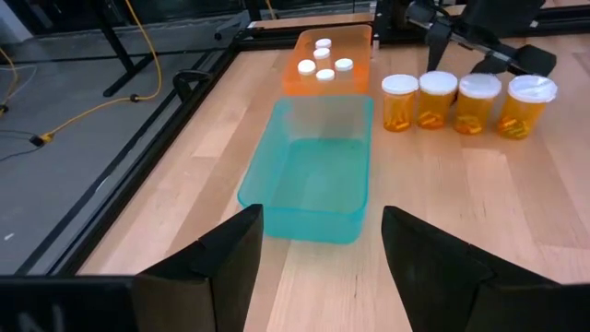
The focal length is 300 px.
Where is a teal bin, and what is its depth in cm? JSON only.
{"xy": [306, 180], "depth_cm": 38.5}
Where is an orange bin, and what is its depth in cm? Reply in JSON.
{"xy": [351, 37], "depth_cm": 53.0}
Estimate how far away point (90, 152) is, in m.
2.009
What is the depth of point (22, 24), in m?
3.632
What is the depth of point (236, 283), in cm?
7.7
